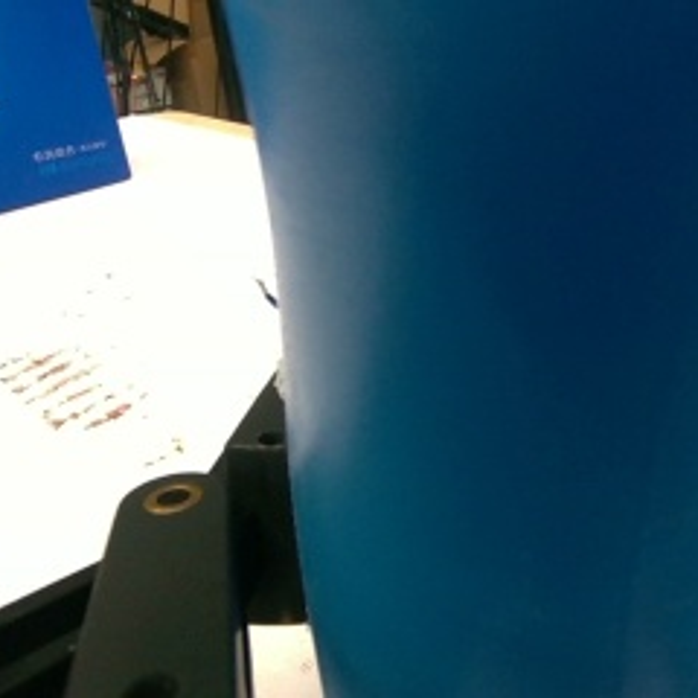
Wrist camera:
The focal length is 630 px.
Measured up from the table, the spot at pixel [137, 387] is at 0.000 m.
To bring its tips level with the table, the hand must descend 0.064 m.
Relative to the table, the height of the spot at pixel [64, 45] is 0.090 m.
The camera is 0.130 m above the table.
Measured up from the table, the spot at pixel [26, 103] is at 0.061 m.
